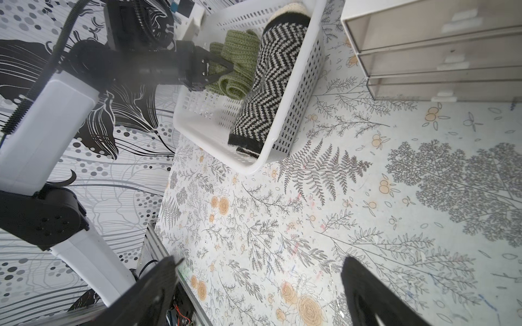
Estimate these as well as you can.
> Current distance from fingertips to the black-and-white zigzag knit roll located at <285, 31>? I need it in millimetres. Just the number.
284
> Current distance from fingertips to the olive-green knitted scarf located at <240, 49>? I need it in millimetres. Just the number.
360
